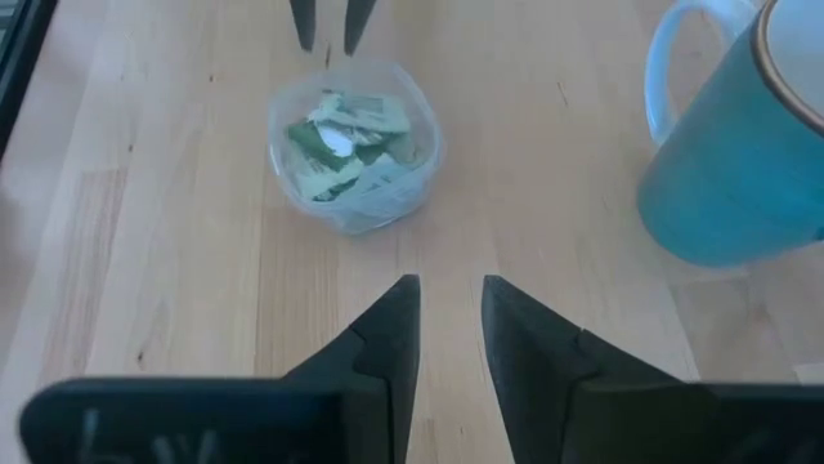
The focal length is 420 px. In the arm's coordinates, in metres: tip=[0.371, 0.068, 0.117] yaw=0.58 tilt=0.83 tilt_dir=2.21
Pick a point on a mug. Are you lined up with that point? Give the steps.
Mug: pixel (730, 188)
Where the gripper would land if lowered vertically: (445, 372)
Gap right in the picture ≈ 0.126 m
Gap up in the picture ≈ 0.067 m
Picture right, in the arm's axes = (cos(yaw), sin(yaw)) = (cos(0.58), sin(0.58)) = (0.836, 0.548)
Picture up, in the arm's axes = (-sin(yaw), cos(yaw)) = (-0.548, 0.836)
Move = gap right · picture right + gap up · picture up = 0.126 · (0.836, 0.548) + 0.067 · (-0.548, 0.836) = (0.069, 0.125) m
New position = tip + move = (0.371, 0.068) + (0.069, 0.125) = (0.440, 0.193) m
Distance to move = √(0.069² + 0.125²) = 0.143 m
Lined up (within 0.02 m)? 0.143 ≥ 0.02, so no
